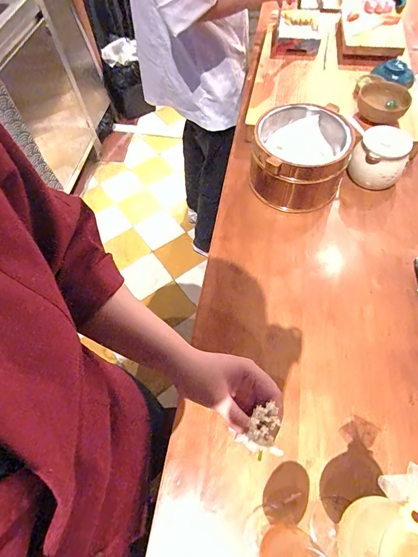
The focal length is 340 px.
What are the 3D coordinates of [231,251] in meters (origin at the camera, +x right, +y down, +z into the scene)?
(0.046, -0.056, 0.678)

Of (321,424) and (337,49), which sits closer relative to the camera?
(321,424)

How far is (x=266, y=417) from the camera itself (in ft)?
1.022

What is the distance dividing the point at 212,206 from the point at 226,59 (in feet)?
1.892

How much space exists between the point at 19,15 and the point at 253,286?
5.308 ft

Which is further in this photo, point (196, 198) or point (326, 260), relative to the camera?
point (196, 198)

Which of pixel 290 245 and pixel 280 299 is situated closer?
pixel 280 299

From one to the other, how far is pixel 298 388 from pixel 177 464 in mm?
212

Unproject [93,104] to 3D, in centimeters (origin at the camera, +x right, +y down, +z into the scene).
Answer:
(-65.9, -99.6, 189.3)

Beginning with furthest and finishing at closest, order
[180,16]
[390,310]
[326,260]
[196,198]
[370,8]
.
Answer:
[196,198] > [370,8] > [180,16] > [326,260] > [390,310]

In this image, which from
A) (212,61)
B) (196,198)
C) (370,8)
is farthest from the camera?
(196,198)

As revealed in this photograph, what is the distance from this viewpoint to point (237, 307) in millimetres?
618

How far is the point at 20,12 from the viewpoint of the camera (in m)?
1.373

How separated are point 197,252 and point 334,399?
47.23 inches

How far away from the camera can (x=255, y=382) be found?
1.130ft

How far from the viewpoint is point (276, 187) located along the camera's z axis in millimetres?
672

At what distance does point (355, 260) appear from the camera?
0.648 meters

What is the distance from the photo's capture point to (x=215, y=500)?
18.66 inches

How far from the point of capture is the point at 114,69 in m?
2.032

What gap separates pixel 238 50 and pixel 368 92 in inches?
15.40

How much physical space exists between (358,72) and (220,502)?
1.017 meters

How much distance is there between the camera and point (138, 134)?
7.092ft

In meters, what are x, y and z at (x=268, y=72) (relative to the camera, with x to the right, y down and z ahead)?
(0.166, -0.580, 0.924)
